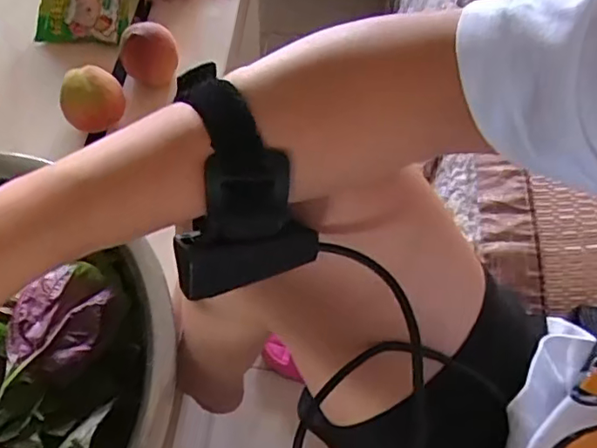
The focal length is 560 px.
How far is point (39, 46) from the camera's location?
28.66 inches

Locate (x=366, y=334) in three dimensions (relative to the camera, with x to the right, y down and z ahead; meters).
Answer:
(0.041, 0.067, 0.350)

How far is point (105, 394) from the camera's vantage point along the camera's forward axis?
423 mm

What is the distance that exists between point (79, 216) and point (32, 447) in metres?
0.24

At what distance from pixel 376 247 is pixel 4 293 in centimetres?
20.1

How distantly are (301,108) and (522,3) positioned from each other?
0.11 m

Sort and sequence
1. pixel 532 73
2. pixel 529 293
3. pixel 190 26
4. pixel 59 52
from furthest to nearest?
pixel 190 26 > pixel 59 52 > pixel 529 293 > pixel 532 73

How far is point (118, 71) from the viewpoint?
0.66 meters

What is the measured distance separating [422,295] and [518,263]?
25.4 centimetres

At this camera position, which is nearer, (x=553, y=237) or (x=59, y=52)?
(x=553, y=237)

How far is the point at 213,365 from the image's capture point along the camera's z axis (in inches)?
20.57

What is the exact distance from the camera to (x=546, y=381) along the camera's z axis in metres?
0.38

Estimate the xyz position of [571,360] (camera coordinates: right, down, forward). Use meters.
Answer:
(0.183, 0.091, 0.401)

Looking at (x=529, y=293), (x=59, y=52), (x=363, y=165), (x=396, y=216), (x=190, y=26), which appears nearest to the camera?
(x=363, y=165)

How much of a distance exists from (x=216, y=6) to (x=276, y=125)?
0.62 metres

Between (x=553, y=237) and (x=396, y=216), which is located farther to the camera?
(x=553, y=237)

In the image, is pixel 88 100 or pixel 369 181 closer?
pixel 369 181

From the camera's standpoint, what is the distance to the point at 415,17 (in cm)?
27.7

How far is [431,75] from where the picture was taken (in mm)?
257

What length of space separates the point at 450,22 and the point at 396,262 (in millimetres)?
138

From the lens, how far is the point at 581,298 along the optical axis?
54.3 centimetres

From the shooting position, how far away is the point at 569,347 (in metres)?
0.40

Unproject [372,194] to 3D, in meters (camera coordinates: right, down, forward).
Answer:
(0.039, -0.016, 0.298)
